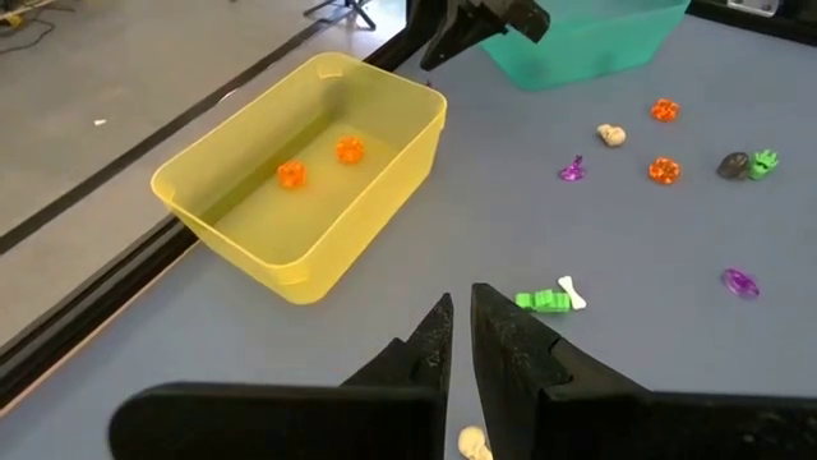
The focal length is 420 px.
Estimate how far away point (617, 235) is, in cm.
32.1
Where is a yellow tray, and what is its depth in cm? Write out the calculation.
Location: (294, 235)
Edge pixels: (248, 105), (386, 223)
Apparent span = √((386 - 248)² + (223 - 105)²) = 182 px
True span ≈ 13.6 cm
Depth = focal length · true span / apparent span = 420 · 13.6 / 182 = 31.4 cm
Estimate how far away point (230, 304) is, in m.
0.286
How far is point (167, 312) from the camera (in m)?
0.282
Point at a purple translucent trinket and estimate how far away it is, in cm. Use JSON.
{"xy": [738, 281], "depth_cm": 29.5}
